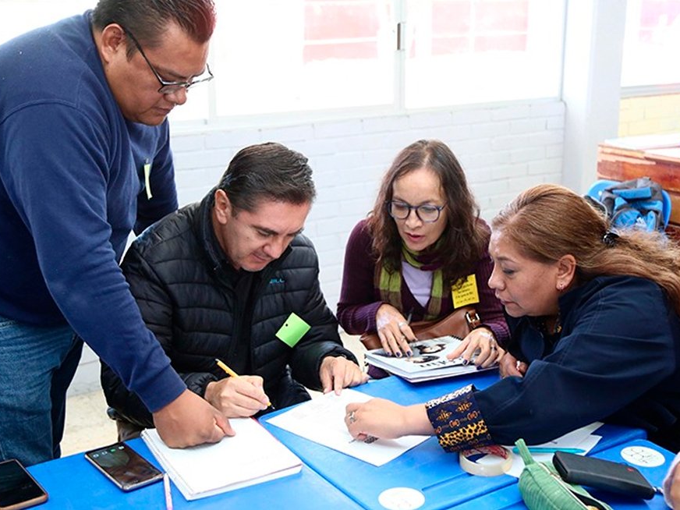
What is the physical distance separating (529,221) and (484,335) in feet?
1.29

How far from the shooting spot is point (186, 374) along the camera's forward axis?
184 cm

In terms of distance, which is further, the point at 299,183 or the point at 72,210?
the point at 299,183

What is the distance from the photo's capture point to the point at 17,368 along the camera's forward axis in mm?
1773

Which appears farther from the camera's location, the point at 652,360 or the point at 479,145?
the point at 479,145

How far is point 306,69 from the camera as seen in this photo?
3972mm

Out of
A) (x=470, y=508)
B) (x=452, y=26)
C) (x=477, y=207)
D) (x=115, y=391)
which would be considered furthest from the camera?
(x=452, y=26)

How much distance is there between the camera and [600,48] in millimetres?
4671

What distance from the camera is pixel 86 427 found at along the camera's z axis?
320 cm

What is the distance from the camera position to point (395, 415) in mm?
1570

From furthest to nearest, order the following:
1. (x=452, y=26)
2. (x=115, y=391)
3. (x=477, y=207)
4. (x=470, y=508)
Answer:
(x=452, y=26), (x=477, y=207), (x=115, y=391), (x=470, y=508)

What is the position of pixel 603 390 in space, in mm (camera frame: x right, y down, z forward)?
(506, 260, 1532)

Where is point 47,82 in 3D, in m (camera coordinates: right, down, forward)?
(-0.53, -0.31, 1.46)

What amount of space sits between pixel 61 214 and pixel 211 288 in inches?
22.6

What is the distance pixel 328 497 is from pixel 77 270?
1.94 feet

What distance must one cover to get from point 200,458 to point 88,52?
80cm

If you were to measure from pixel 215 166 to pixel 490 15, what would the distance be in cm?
196

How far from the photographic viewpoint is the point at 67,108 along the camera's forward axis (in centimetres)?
144

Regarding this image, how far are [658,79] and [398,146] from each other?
2.51m

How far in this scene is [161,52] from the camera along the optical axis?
1494 mm

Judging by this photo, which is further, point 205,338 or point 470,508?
point 205,338

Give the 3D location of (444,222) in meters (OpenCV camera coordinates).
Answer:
(0.30, -0.09, 2.32)

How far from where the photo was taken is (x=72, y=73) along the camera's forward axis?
1.49 m
